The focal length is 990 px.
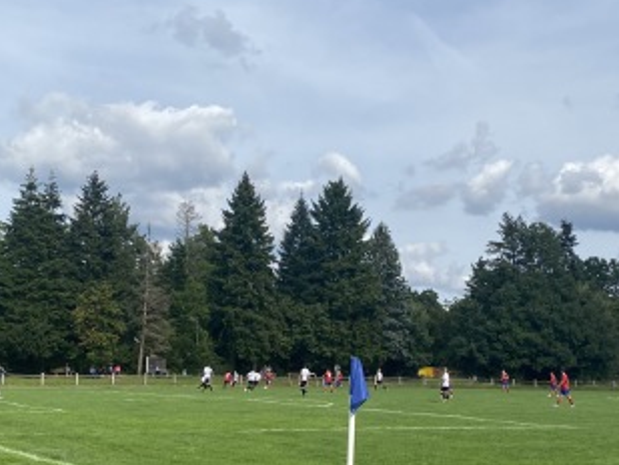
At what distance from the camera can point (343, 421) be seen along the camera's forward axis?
29.9 metres

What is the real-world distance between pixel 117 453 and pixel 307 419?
12726 millimetres

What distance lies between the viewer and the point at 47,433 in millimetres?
22971

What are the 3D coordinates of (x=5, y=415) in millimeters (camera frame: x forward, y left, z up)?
(29627, 9077, -5483)

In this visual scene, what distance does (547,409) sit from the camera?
41.5 meters

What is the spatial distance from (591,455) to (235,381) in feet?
177

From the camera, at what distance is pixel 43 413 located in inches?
1215

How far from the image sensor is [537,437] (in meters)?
24.8

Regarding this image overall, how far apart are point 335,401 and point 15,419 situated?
20.4 m

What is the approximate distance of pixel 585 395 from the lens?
65.8m

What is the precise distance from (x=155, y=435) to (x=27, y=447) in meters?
3.70

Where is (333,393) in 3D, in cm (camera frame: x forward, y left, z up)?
(5638, -138, -925)

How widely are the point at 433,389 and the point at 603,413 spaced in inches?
1338

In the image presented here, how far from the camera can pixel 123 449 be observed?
19253 mm

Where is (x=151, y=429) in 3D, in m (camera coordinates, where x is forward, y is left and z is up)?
(24.37, 3.90, -4.88)

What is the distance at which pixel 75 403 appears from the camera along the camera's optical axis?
1491 inches

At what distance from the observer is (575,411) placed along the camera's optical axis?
39838mm
